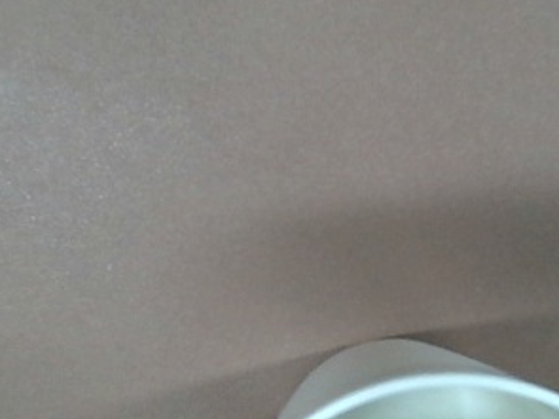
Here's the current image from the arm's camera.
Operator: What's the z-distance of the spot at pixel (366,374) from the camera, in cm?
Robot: Depth: 14.2 cm.
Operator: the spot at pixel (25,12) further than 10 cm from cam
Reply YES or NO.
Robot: YES.
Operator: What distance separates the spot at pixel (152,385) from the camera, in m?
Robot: Depth: 0.189 m.
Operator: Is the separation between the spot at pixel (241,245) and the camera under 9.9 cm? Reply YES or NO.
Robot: NO.
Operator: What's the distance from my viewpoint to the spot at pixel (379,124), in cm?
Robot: It's 18.5 cm away.
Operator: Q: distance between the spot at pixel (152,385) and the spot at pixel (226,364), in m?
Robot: Just about 0.020 m.
